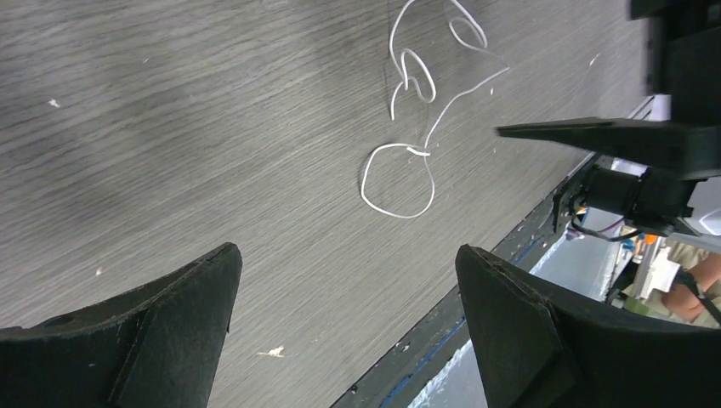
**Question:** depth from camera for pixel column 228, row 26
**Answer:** approx. 16.6 centimeters

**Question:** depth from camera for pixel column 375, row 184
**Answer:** approx. 26.4 centimeters

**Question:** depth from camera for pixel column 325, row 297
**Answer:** approx. 26.6 centimeters

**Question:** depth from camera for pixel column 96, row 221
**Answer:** approx. 15.6 centimeters

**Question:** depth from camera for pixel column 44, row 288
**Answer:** approx. 15.1 centimeters

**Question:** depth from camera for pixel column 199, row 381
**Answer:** approx. 10.7 centimeters

